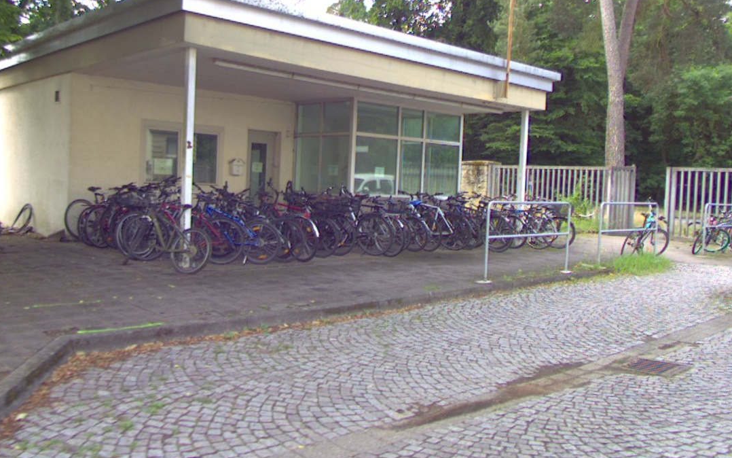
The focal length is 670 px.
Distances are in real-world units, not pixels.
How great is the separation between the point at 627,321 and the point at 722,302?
252cm

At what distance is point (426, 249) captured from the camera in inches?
529

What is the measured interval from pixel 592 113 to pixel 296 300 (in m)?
55.6

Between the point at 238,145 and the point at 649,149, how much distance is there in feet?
174

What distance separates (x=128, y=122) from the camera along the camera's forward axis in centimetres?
1241

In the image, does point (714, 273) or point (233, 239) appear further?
point (714, 273)

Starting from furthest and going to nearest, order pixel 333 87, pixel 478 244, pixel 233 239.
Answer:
pixel 478 244 → pixel 333 87 → pixel 233 239

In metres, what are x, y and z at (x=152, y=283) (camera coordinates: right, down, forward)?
(-2.55, 0.64, 7.80)

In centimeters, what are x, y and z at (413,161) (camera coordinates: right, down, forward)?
(104, -150, 1572)

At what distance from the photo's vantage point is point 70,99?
37.7ft

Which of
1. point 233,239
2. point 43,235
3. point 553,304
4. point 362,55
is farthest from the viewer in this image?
point 43,235

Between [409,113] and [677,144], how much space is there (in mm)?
45037

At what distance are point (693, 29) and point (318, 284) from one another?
3205cm

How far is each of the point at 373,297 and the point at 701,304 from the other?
4.95 meters

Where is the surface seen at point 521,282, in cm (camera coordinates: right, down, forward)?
(227, 76, 1063)

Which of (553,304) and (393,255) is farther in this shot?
(393,255)

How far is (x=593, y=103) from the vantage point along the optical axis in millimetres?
51952

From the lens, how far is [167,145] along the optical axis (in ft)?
52.7

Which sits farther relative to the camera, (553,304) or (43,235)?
(43,235)

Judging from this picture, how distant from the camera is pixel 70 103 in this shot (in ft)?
37.8

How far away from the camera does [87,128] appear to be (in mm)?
11804

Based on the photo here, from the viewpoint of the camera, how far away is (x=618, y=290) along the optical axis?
1079cm

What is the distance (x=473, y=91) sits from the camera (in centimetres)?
1368
